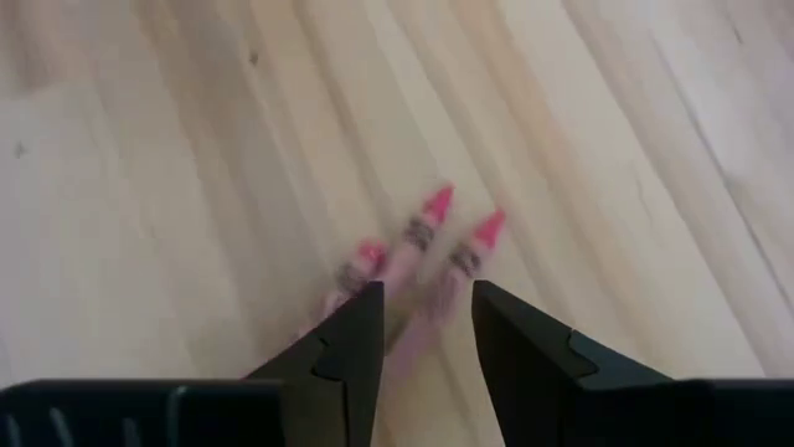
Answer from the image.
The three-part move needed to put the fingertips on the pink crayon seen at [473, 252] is 1.4 centimeters right, 0.3 centimeters up and 2.0 centimeters forward.
